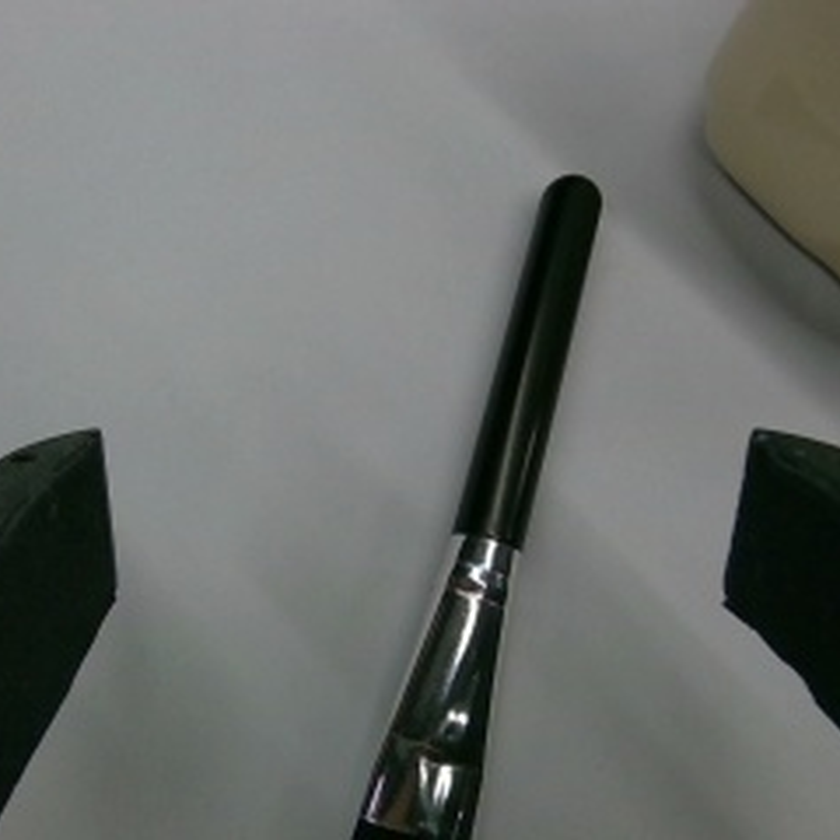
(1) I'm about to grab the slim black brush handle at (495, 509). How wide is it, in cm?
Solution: I'd estimate 1.1 centimeters.
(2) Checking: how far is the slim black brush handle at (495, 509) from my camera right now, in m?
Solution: About 0.126 meters.
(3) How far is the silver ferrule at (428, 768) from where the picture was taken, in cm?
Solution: Around 11.3 centimeters.
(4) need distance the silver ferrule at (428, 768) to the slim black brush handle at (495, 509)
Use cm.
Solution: Approximately 4.1 centimeters.
